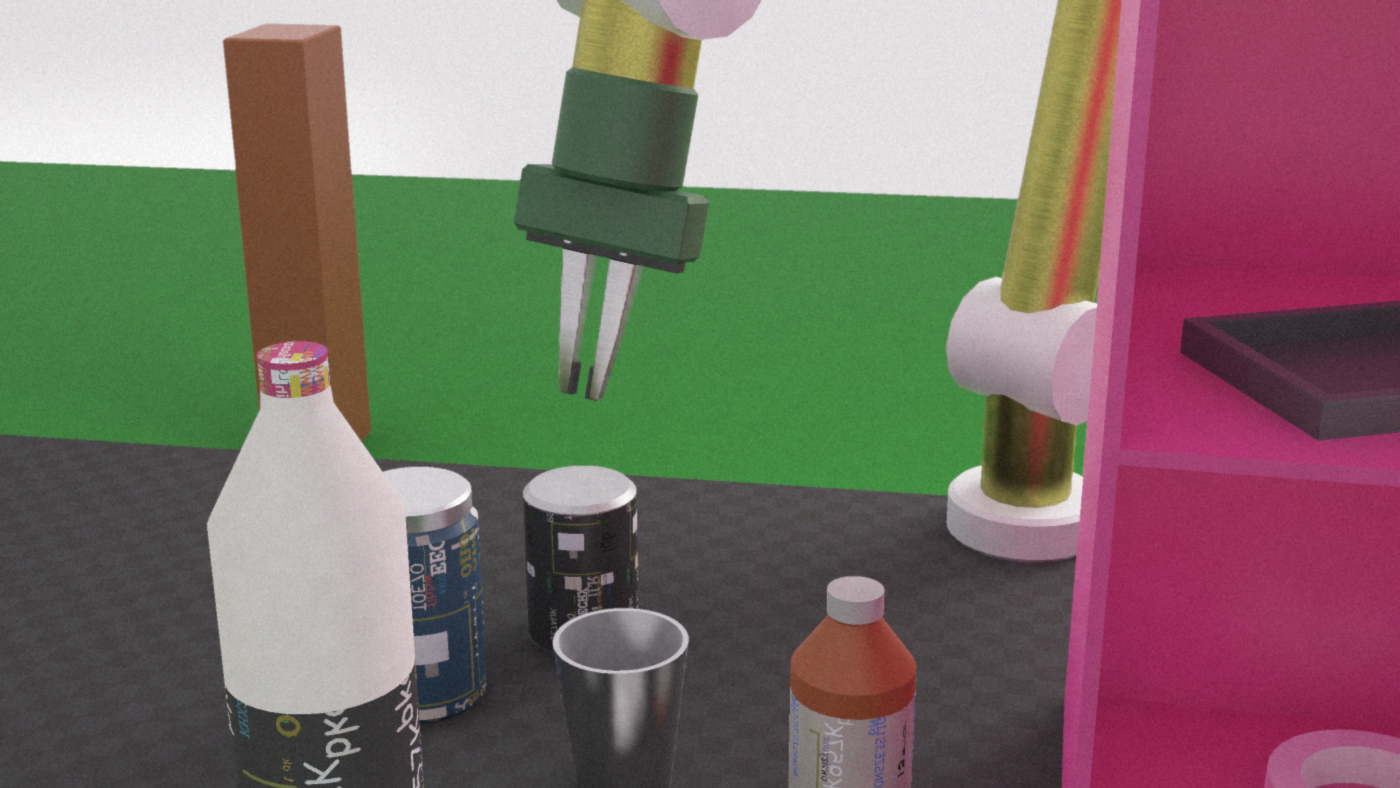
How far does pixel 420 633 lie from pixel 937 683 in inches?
12.98

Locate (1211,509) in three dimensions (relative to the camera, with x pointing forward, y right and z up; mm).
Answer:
(1013, 302, -68)

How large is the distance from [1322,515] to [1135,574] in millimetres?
113

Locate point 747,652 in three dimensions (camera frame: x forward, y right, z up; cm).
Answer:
(113.8, 3.1, -17.1)

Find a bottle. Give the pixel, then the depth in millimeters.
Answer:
(852,696), 888 millimeters

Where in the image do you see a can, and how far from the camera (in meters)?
[578,546], 1.097 meters

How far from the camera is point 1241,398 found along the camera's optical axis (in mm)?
769

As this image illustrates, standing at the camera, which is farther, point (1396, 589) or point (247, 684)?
point (1396, 589)

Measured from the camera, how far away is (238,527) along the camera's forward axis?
2.458ft

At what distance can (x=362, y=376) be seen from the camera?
3.466 m

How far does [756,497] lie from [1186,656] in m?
0.420

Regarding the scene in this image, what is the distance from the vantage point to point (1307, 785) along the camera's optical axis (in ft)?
3.180

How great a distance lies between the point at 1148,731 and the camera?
103.1cm

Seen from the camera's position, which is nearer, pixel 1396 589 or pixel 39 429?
pixel 1396 589

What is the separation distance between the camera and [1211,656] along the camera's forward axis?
3.427 ft

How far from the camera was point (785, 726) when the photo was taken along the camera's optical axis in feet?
3.447

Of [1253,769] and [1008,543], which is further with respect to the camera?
[1008,543]

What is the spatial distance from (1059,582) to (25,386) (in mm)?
3113

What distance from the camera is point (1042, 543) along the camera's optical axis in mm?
1254
